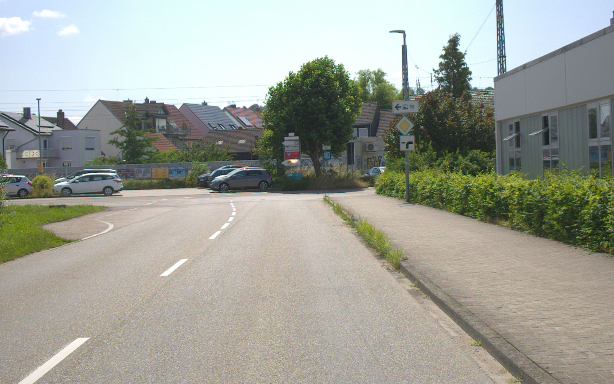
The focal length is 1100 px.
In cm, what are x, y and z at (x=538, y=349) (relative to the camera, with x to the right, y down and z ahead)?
(183, 125, 859)

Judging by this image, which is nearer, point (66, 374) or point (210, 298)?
point (66, 374)

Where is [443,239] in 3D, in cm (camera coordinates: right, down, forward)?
(269, 99, 2137)

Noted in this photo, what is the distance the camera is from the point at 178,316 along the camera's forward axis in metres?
11.5

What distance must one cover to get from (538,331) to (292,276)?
6915mm

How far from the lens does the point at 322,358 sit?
354 inches

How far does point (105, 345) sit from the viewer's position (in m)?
9.68

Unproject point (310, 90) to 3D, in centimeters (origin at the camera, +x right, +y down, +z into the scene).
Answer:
(40, -662, 7487)

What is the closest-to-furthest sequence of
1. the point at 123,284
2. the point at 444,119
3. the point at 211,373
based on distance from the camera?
the point at 211,373, the point at 123,284, the point at 444,119

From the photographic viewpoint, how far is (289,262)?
60.8 feet

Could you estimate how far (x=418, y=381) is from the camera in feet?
26.4

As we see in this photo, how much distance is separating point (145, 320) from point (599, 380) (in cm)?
533

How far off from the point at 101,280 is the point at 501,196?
12.0 metres

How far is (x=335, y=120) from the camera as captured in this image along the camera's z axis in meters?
73.9

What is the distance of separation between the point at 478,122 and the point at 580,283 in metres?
42.8

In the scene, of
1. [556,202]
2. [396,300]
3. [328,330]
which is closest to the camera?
[328,330]

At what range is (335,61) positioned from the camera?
2990 inches

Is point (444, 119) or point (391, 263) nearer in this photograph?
point (391, 263)

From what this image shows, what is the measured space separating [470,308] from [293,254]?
8851mm

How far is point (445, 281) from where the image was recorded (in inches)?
546

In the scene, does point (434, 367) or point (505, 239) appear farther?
point (505, 239)

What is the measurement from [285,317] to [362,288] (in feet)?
10.3

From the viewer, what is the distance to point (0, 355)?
373 inches
